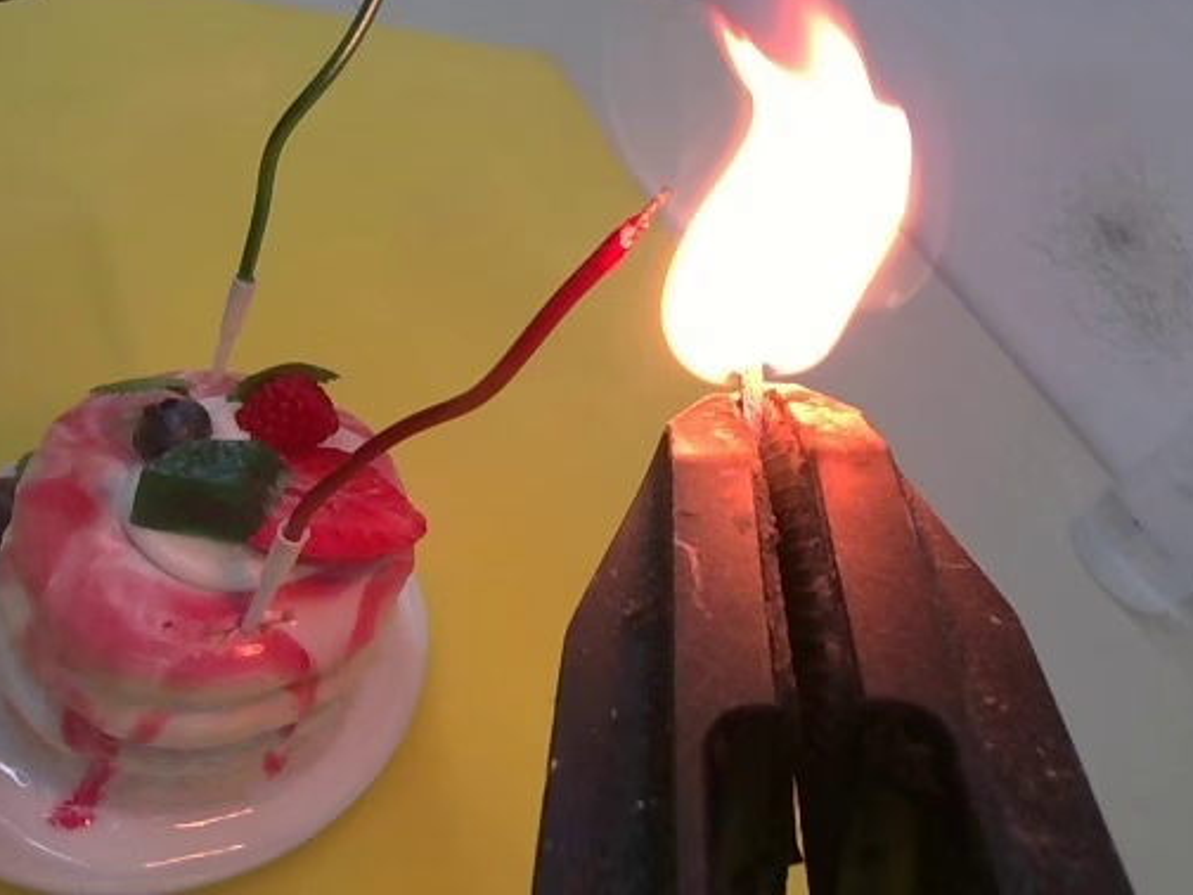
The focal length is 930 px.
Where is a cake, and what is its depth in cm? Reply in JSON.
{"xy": [159, 491], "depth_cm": 18.0}
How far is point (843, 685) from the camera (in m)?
0.061
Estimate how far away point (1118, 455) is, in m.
0.607
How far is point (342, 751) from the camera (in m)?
0.216
